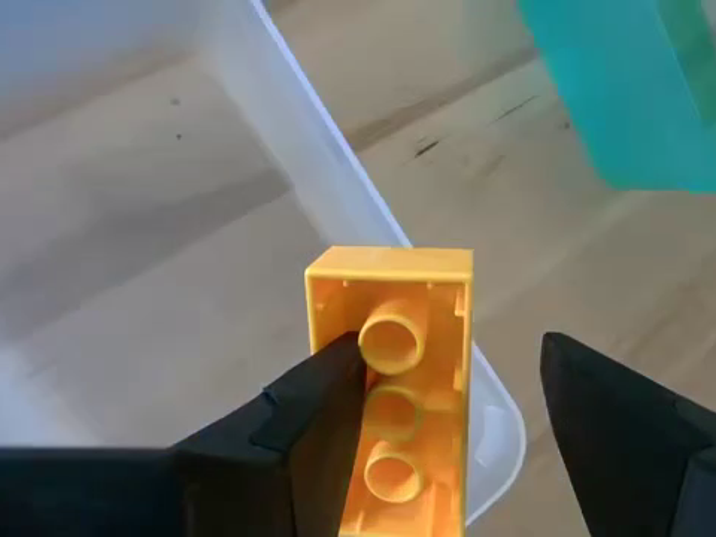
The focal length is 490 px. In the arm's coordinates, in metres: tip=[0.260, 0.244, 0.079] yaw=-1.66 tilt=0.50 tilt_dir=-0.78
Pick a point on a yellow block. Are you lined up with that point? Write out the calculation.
Yellow block: at (391, 390)
Spot straight below the gripper: (367, 325)
Gap right in the image: about -0.020 m (as if seen from straight overhead; perspective puts the point's pixel right of the landing spot)
Gap up in the image: about -0.005 m
Image right, in the arm's axes = (cos(yaw), sin(yaw)) = (cos(-1.66), sin(-1.66)) = (-0.089, -0.996)
Image up, in the arm's axes = (-sin(yaw), cos(yaw)) = (0.996, -0.089)
Move = gap right * image right + gap up * image up = -0.020 * (-0.089, -0.996) + (-0.005) * (0.996, -0.089) = (-0.003, 0.020) m
New position = tip + move = (0.260, 0.244) + (-0.003, 0.020) = (0.257, 0.264) m
Length of the move = sqrt((-0.003)^2 + 0.020^2) = 0.02022 m
Lined up (within 0.02 m)? 0.02022 >= 0.02, so no
